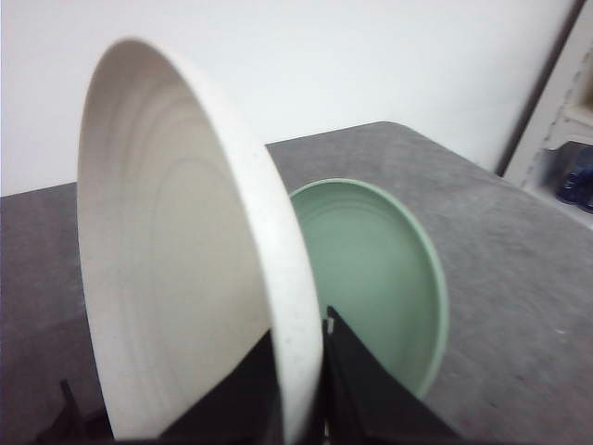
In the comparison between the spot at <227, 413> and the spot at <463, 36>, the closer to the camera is the spot at <227, 413>.
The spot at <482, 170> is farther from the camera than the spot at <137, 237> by 0.598m.
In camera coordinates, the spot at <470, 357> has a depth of 0.445m.
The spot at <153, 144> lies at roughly 0.182m from the camera.
